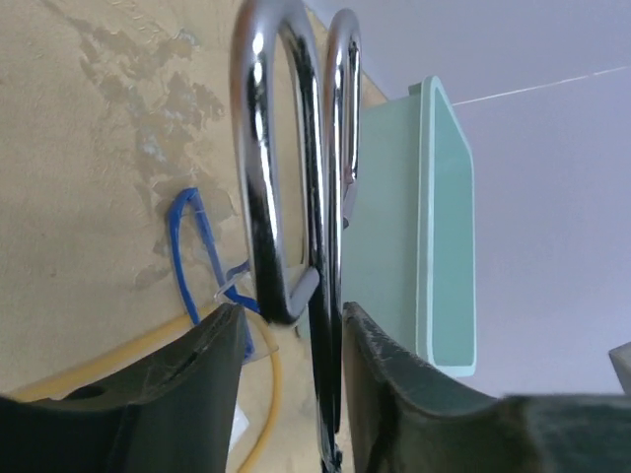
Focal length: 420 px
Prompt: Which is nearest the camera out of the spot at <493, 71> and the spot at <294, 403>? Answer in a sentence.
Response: Out of the spot at <493, 71> and the spot at <294, 403>, closest to the camera is the spot at <294, 403>.

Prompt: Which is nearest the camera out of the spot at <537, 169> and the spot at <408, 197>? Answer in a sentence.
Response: Out of the spot at <537, 169> and the spot at <408, 197>, closest to the camera is the spot at <408, 197>.

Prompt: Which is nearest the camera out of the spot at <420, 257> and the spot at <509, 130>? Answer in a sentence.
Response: Out of the spot at <420, 257> and the spot at <509, 130>, closest to the camera is the spot at <420, 257>.

